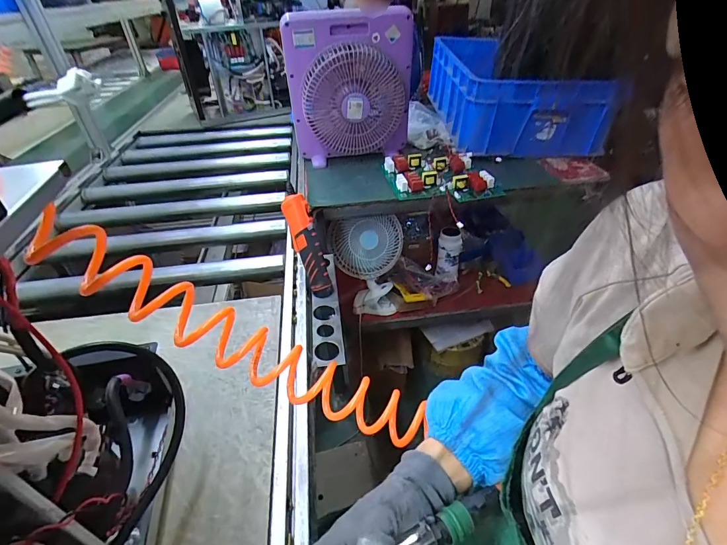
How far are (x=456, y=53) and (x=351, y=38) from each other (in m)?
0.37

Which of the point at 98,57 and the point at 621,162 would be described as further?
the point at 98,57

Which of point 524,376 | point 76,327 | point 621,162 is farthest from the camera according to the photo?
point 621,162

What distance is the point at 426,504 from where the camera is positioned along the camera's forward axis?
31.2 centimetres

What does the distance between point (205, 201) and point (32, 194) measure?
2.127 feet

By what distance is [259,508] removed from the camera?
40.3cm

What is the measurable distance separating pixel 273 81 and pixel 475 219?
2.853ft

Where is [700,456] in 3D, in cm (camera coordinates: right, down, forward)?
(15.8, 8.6, 17.6)

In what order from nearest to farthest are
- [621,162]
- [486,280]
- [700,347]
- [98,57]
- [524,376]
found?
[700,347], [524,376], [621,162], [486,280], [98,57]

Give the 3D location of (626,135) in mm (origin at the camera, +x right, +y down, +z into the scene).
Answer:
(702, -367, 1002)

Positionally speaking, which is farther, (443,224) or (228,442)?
(443,224)

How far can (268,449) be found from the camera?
0.46 meters

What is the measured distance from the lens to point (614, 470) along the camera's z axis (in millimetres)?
206

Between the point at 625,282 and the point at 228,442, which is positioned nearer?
the point at 625,282

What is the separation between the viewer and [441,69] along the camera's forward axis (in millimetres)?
1299

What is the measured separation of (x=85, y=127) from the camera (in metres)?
1.09

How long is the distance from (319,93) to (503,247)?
2.579 feet

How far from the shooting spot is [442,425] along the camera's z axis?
366 mm

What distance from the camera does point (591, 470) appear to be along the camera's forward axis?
21.6cm

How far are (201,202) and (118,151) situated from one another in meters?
0.49

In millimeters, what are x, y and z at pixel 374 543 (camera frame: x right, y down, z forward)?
(8, 190, 263)

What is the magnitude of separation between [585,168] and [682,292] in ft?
3.14

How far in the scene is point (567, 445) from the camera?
23.3 cm
